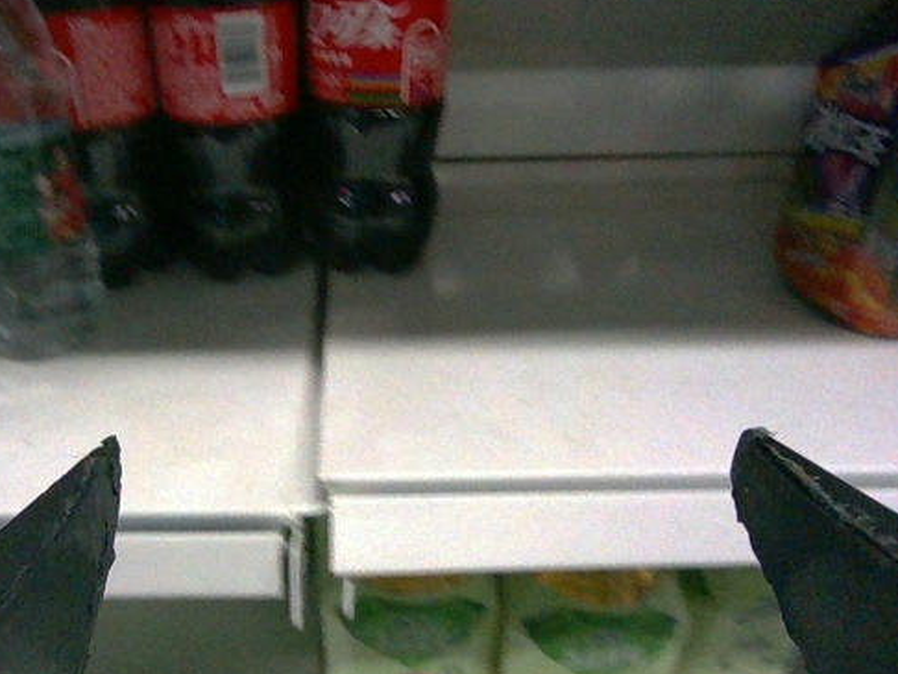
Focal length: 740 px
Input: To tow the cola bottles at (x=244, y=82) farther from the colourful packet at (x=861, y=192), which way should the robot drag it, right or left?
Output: left
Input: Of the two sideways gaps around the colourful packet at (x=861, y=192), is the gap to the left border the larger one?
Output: yes
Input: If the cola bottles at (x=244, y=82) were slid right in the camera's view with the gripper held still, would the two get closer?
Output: yes
